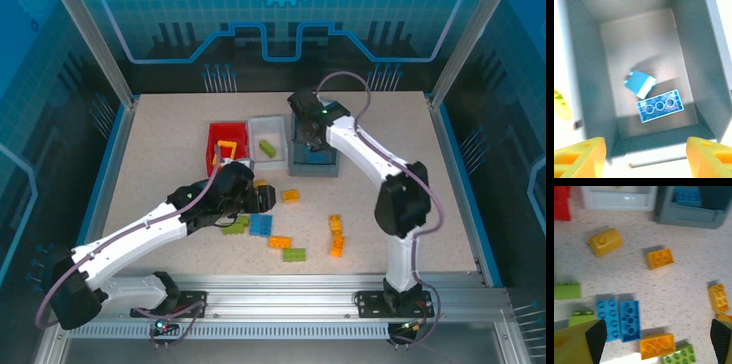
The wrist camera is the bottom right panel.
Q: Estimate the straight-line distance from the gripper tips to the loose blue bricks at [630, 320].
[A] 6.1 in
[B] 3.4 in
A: A
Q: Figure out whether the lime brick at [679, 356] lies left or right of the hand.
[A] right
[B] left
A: A
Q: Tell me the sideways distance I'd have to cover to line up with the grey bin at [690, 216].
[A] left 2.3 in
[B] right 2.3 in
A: B
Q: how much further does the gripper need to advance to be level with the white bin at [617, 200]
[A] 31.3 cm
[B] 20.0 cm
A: B
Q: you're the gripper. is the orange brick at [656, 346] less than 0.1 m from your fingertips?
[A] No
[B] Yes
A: A
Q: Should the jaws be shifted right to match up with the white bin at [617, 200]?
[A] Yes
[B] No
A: B
